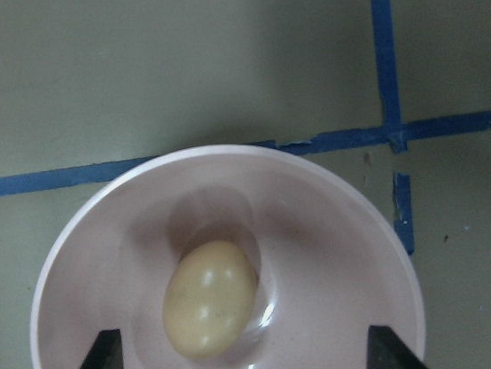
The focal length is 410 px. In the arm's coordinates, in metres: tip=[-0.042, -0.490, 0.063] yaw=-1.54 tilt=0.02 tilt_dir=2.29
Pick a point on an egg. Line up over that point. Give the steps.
Egg: pixel (212, 286)
Spot straight below the gripper: (237, 305)
Error right in the image ≈ -0.012 m
Error up in the image ≈ 0.009 m
Image right, in the arm's axes = (cos(yaw), sin(yaw)) = (cos(-1.54), sin(-1.54)) = (0.031, -1.000)
Image up, in the arm's axes = (-sin(yaw), cos(yaw)) = (1.000, 0.031)
Move = error right × image right + error up × image up = -0.012 × (0.031, -1.000) + 0.009 × (1.000, 0.031) = (0.009, 0.012) m
Goal = tip + move = (-0.042, -0.490) + (0.009, 0.012) = (-0.033, -0.478) m
Distance to move = √(0.009² + 0.012²) = 0.015 m
Lined up before moving (within 0.02 m)? 0.015 < 0.02, so yes
